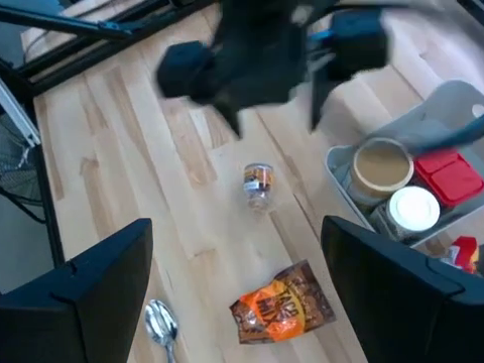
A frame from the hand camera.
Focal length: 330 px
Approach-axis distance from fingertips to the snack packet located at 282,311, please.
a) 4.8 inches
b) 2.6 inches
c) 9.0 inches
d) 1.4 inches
c
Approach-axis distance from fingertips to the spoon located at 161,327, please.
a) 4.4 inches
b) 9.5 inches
b
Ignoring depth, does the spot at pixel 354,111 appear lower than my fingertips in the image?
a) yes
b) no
b
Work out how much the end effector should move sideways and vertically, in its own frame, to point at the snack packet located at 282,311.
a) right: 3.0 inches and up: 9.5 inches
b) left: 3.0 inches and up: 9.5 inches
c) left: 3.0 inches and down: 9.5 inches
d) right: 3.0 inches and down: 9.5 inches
d
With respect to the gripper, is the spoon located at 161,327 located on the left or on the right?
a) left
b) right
a
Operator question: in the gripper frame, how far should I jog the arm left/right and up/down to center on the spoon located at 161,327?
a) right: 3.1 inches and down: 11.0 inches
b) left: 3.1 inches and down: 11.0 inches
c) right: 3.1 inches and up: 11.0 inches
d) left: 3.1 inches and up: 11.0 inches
b
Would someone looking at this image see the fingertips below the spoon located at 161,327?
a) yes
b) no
b
